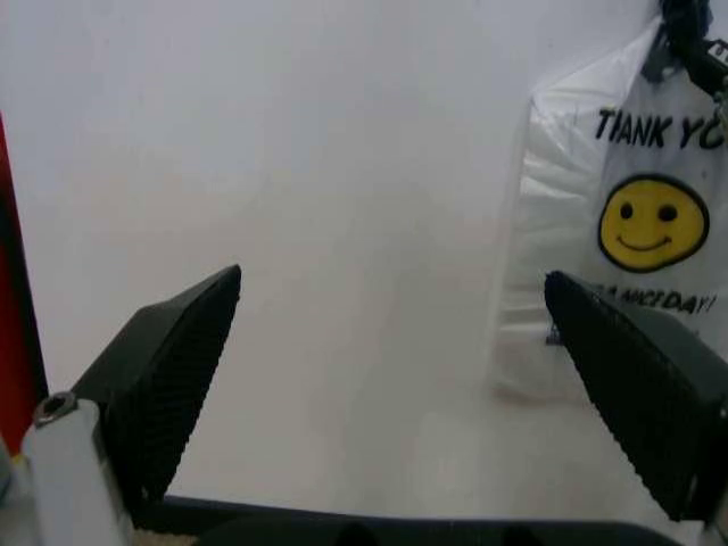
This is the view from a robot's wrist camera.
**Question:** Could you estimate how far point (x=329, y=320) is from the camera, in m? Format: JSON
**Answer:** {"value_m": 0.491}

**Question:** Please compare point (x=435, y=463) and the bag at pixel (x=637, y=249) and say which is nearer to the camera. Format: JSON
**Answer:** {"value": "bag at pixel (x=637, y=249)"}

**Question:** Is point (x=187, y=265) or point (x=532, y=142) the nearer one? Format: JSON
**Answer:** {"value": "point (x=532, y=142)"}

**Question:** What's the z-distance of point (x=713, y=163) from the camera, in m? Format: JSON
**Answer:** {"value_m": 0.410}

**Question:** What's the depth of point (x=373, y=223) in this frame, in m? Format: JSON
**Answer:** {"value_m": 0.462}

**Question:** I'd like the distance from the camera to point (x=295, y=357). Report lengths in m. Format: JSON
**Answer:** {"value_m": 0.505}

